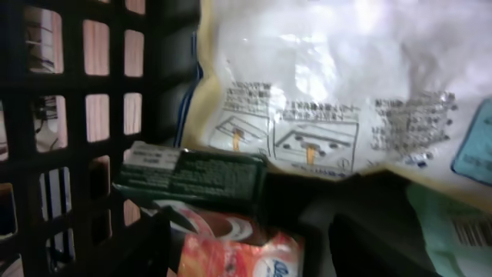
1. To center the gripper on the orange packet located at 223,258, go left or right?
left
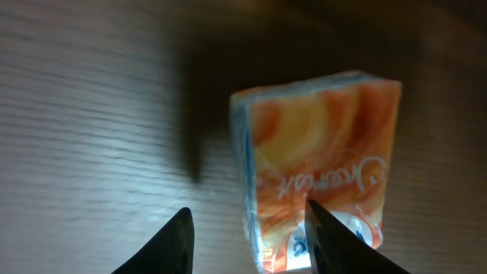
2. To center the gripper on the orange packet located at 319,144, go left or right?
right
